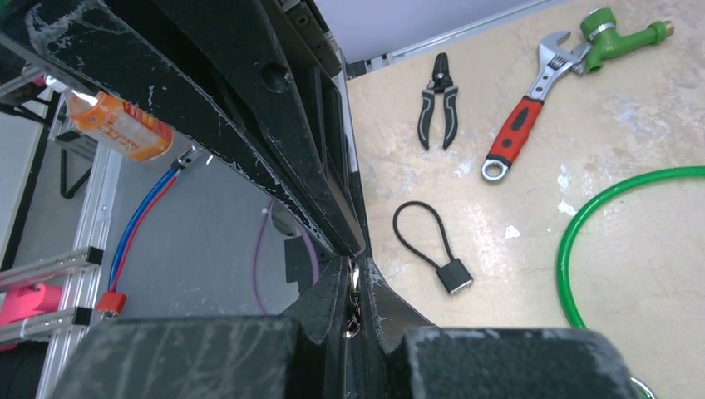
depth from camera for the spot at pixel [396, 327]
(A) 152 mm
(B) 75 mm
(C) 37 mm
B
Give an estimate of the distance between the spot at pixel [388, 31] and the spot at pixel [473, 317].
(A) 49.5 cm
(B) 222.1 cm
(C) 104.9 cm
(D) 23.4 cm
A
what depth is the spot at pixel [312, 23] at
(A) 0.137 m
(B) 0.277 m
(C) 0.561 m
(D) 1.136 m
A
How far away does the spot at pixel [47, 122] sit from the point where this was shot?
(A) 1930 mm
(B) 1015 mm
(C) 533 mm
A
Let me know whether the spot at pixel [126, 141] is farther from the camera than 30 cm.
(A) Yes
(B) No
A
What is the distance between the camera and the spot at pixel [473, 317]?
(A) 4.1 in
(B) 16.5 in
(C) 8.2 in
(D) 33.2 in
B
